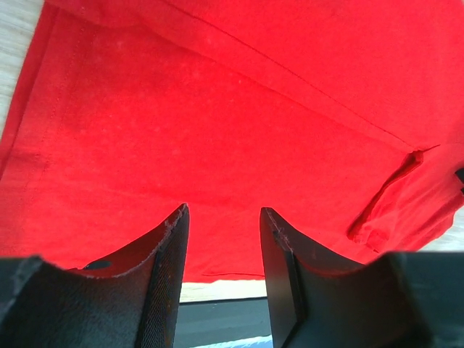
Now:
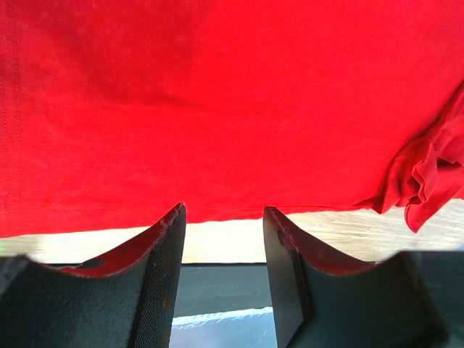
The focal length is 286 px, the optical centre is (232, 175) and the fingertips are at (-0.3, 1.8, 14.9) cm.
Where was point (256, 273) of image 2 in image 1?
[261, 305]
